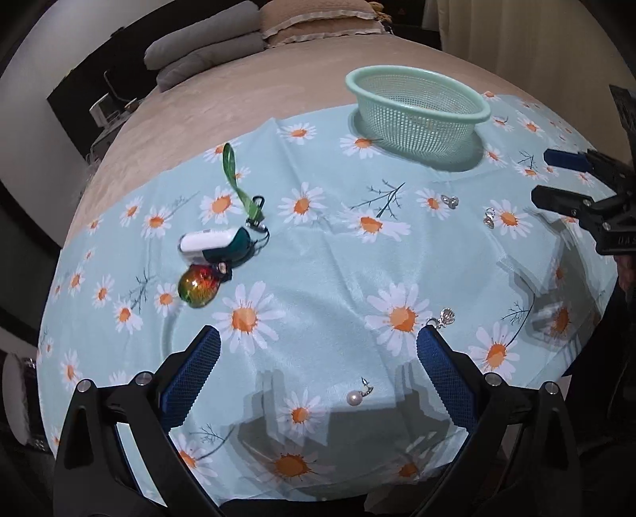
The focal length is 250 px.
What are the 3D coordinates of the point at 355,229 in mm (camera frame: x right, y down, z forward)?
(37, -29, 234)

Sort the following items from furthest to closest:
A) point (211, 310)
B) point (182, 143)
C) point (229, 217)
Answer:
point (182, 143) → point (229, 217) → point (211, 310)

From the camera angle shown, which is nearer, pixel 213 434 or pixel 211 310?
pixel 213 434

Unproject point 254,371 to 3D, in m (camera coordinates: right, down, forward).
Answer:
(-0.051, 0.090, 0.177)

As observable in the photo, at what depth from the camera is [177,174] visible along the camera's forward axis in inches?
13.25

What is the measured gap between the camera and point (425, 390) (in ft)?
0.513

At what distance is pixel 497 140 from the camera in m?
0.293

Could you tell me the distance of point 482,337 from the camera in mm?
168

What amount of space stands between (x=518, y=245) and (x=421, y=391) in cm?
18.4

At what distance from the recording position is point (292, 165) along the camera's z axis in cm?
28.7

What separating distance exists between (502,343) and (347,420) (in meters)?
0.150

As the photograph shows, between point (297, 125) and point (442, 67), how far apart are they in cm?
59.0

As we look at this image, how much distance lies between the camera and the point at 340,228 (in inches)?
9.28

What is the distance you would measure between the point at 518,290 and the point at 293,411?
0.755ft

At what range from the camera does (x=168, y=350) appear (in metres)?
0.191

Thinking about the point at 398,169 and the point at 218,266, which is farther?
the point at 398,169

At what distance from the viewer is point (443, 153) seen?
0.911 ft
